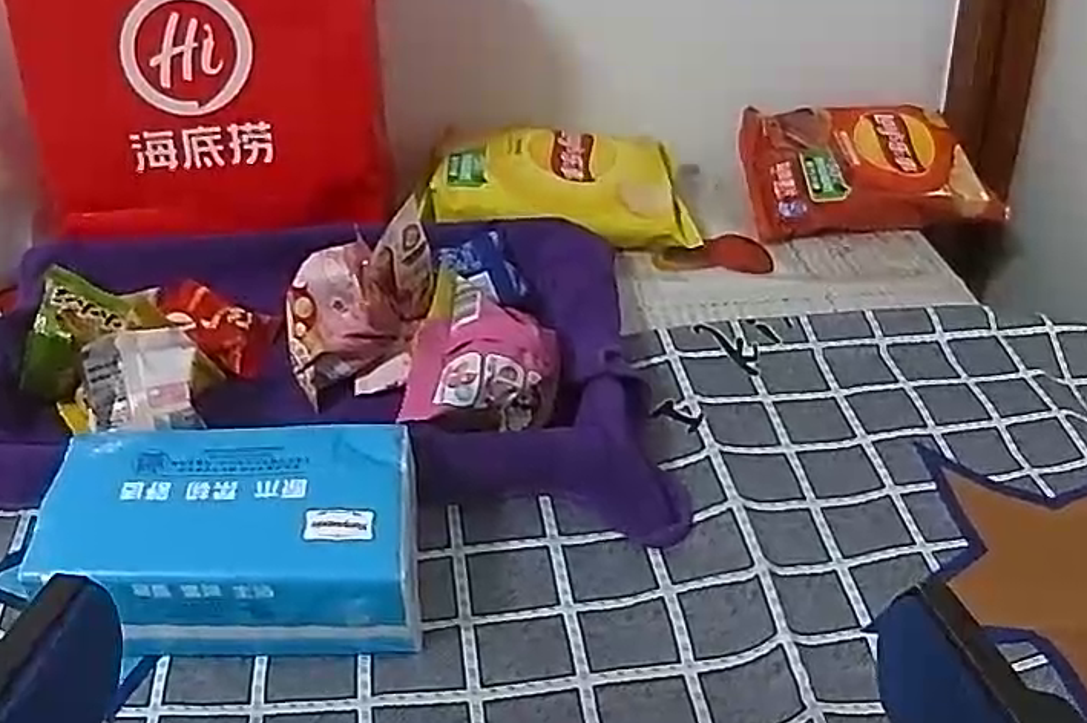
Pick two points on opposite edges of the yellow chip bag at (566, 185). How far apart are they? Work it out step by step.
Physical size ≈ 16.6 cm
Endpoints: (434, 171), (680, 198)
Size in pixels = √((680 - 434)² + (198 - 171)²) = 247 px
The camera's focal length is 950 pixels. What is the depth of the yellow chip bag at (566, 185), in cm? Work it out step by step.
Distance = focal length · physical size / size in pixels = 950 · 16.6 / 247 = 63.8 cm
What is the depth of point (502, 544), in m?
0.415
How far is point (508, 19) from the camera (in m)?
0.659
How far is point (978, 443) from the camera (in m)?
0.453
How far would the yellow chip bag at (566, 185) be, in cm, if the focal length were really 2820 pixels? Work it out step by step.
Distance = focal length · physical size / size in pixels = 2820 · 16.6 / 247 = 189.5 cm
